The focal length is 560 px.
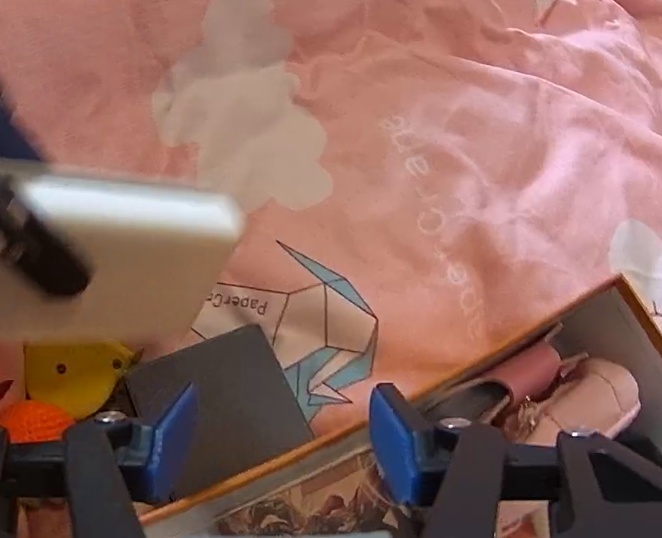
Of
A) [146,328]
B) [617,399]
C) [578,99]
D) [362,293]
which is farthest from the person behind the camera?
[578,99]

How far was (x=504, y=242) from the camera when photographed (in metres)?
0.347

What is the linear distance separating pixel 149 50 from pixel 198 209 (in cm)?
12.8

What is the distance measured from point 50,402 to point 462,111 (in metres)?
0.311

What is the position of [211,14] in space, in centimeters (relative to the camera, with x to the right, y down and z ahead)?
(-6.5, -14.2, 29.2)

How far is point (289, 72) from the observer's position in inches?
14.04

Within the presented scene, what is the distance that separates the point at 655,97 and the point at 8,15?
1.869 feet

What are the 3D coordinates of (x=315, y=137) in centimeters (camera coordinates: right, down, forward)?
(-0.9, -8.0, 34.3)

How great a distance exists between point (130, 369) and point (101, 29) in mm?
170

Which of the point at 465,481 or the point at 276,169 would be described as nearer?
the point at 465,481

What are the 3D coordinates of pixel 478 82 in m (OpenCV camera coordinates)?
(0.109, -0.135, 0.392)

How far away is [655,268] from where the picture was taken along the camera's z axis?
38.1 cm

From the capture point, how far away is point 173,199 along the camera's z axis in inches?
7.93

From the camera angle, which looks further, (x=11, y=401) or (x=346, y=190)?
(x=346, y=190)

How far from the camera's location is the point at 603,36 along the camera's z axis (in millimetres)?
500

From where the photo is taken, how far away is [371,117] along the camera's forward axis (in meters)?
0.355

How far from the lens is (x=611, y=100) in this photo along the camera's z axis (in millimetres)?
454

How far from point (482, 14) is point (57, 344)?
1.285ft

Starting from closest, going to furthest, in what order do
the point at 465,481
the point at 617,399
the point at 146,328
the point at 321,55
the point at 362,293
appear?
the point at 465,481, the point at 146,328, the point at 617,399, the point at 362,293, the point at 321,55

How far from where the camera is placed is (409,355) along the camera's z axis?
0.316 m

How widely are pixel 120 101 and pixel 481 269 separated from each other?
232 millimetres

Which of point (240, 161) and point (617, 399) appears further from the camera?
point (240, 161)

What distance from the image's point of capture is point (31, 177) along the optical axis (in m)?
0.161
